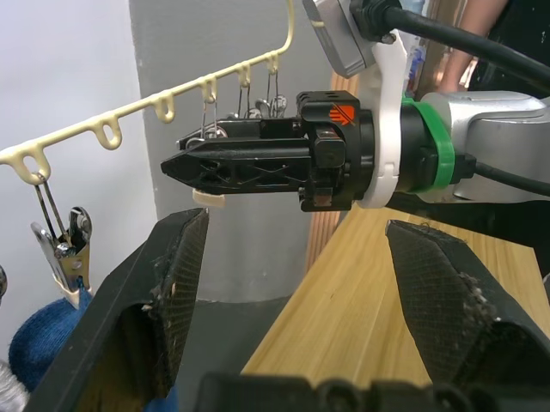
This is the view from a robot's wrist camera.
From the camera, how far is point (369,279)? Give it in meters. That's 0.444m.
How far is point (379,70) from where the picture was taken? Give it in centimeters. Looks like 15.0cm.
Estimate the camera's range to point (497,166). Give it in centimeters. The depth is 17.4cm.
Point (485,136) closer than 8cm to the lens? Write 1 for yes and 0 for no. 0
